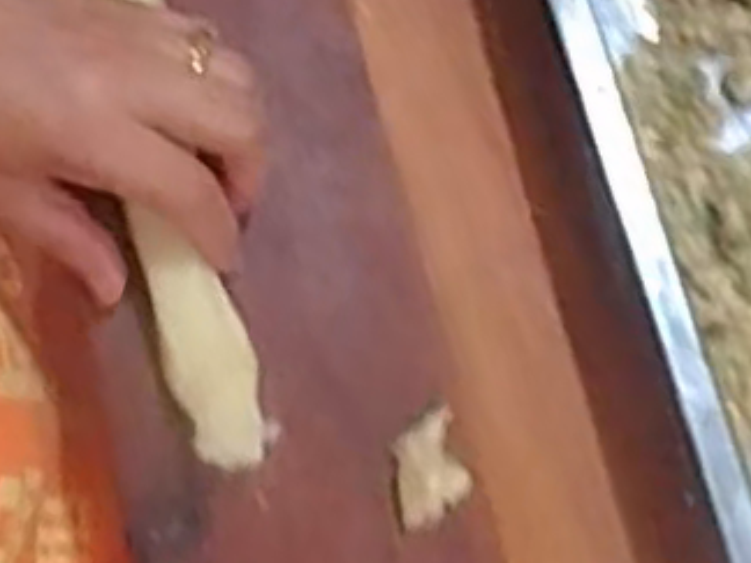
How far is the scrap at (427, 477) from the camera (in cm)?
48.3
